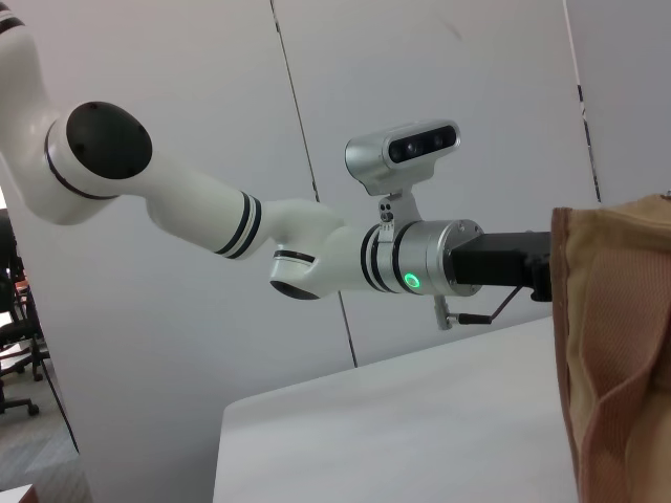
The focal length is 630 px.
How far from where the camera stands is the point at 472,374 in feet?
2.50

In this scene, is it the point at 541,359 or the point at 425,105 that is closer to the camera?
the point at 541,359

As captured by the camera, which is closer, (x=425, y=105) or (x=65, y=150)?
(x=65, y=150)

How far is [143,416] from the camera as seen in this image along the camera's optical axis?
34.06 inches

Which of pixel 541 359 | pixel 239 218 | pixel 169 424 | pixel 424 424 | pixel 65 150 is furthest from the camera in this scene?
pixel 169 424

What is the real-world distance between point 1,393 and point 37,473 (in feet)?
3.56

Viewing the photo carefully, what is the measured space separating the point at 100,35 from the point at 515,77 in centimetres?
55.3

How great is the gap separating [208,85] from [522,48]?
0.43 meters

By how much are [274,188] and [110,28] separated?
286 mm

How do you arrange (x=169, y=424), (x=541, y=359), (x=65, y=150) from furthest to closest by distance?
(x=169, y=424)
(x=541, y=359)
(x=65, y=150)

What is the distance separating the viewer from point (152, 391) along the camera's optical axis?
864 mm

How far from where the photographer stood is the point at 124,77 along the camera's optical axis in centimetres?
82.5

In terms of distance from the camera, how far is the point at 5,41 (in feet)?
1.46

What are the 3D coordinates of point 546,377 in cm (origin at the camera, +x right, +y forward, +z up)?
(22.4, 70.2, -13.7)

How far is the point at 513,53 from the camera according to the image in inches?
34.73

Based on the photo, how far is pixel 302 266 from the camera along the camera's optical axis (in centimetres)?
58.8

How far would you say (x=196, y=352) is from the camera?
2.848 feet

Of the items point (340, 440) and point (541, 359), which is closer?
point (340, 440)

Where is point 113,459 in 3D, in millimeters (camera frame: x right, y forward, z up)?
(-309, 865, -279)

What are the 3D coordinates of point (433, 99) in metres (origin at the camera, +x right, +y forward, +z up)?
(0.125, 0.879, 0.213)

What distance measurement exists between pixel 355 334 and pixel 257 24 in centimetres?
44.2

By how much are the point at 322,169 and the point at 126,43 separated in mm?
297

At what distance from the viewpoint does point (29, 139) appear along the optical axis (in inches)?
18.58
